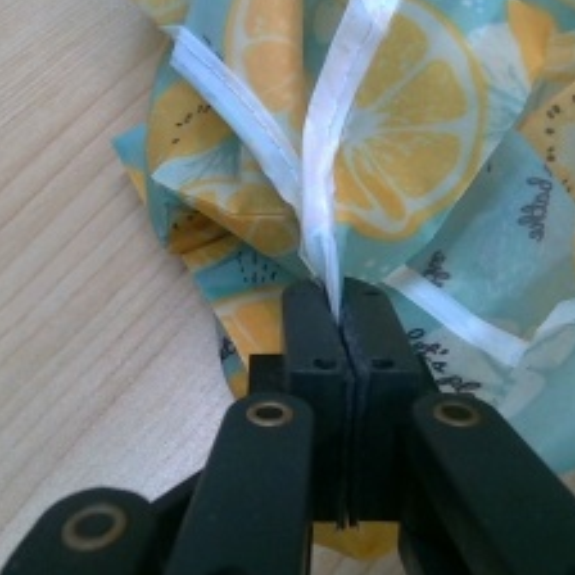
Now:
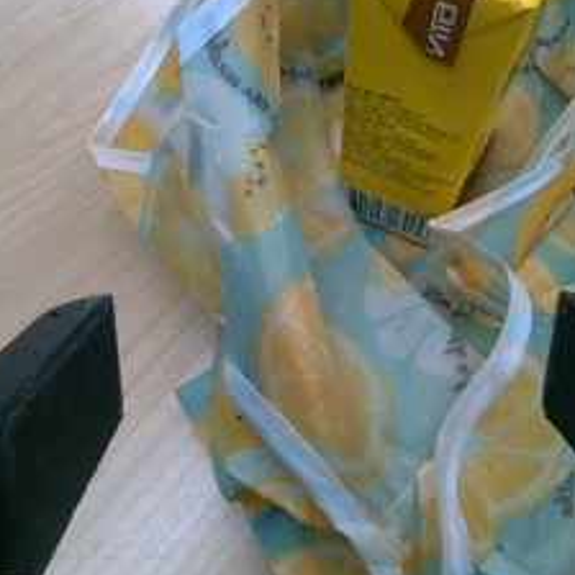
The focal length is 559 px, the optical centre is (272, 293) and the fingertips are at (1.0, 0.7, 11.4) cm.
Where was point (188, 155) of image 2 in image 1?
out of view
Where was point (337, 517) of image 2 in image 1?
[286, 189]
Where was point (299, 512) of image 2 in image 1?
[231, 208]
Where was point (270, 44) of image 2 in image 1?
out of view
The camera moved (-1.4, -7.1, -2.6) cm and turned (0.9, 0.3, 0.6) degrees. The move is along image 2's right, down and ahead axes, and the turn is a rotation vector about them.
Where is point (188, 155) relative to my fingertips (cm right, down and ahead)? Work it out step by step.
Same point in image 1: out of view, so can't triangulate
Depth by eye ≈ 14.5 cm
Right of the camera = (x − centre x) × depth ÷ focal length = (188 − 272) × 14.5 ÷ 559 = -2.2 cm
Down from the camera = (y − centre y) × depth ÷ focal length = (155 − 293) × 14.5 ÷ 559 = -3.6 cm
From the fingertips = (right, down, depth) − fingertips = (-2.2, -3.6, 14.5) − (1.0, 0.7, 11.4) = (-3.2, -4.3, 3.1) cm
Would closing now pinch that exact spot? no
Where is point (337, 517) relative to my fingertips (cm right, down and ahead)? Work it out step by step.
Same point in image 1: (286, 189)
Lens distortion: small
With the camera's turn undone = (286, 189) rotated by (-0.9, -0.3, -0.6) degrees = (282, 198)
Disparity in y = 198 − 517 = -319 px
Pixels from centre = 198 − 293 = -95 px
Depth = (focal length × move down − pixels from centre × move ahead) ÷ disparity = (559 × (-7.1) − (-95) × (-2.6)) ÷ (-319) = (-3968.9 − 247) ÷ (-319) = -4215.9 ÷ (-319) = 13.2 cm
Right of the camera = (x − centre x) × depth ÷ focal length = (337 − 272) × 13.2 ÷ 559 = 1.5 cm
Down from the camera = (y − centre y) × depth ÷ focal length = (517 − 293) × 13.2 ÷ 559 = 5.3 cm
From the fingertips = (right, down, depth) − fingertips = (1.5, 5.3, 13.2) − (1.0, 0.7, 11.4) = (0.5, 4.6, 1.8) cm
Would closing now pinch that exact spot? no
